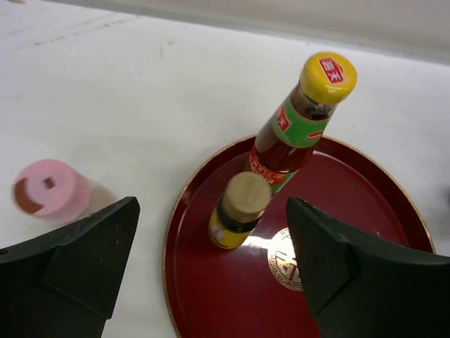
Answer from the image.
Query: How far ahead, along the approach direction, is the round red tray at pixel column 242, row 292 from the gripper fingers?
Result: 0.5 centimetres.
Query: how far is the slim yellow-labelled bottle at pixel column 240, row 209 in front of gripper along the direction its pointing
Result: 0.8 centimetres.
Query: What lateral correction lines the TCP up with the round red tray?
Result: Right 2.9 centimetres.
Query: Is the red sauce bottle at pixel column 286, row 140 beyond where the jaws end up after a 3.5 centimetres advance along their pointing direction?
Result: Yes.
Query: What lateral offset separates the slim yellow-labelled bottle at pixel column 240, row 209 from the gripper's fingertips?
Result: Right 1.7 centimetres.
